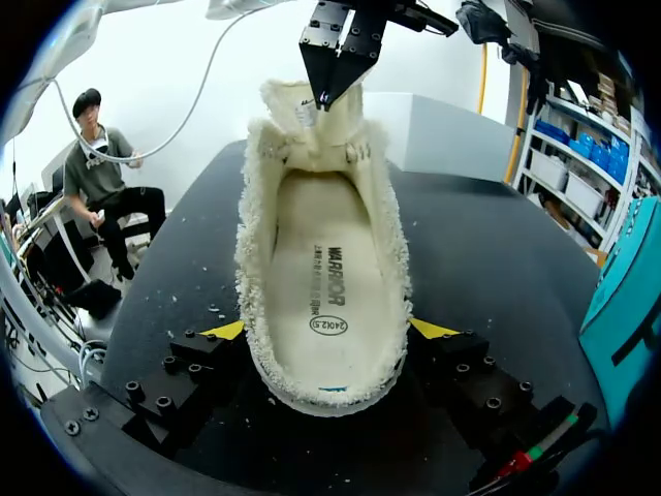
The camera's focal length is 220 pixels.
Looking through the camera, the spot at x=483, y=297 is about 14.0 centimeters away.
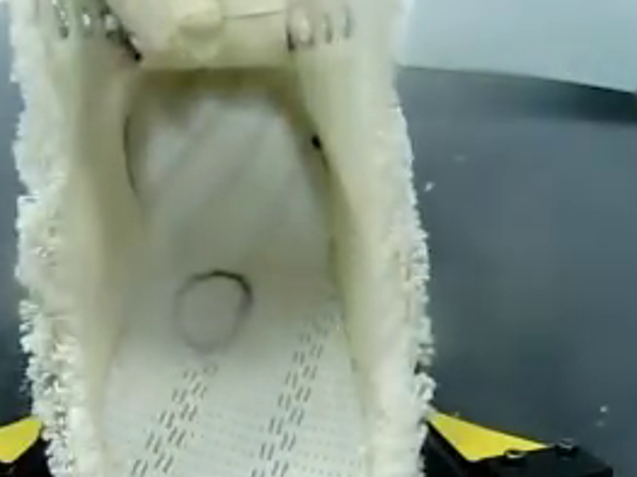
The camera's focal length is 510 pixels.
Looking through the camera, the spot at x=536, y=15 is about 37.5 centimeters away.
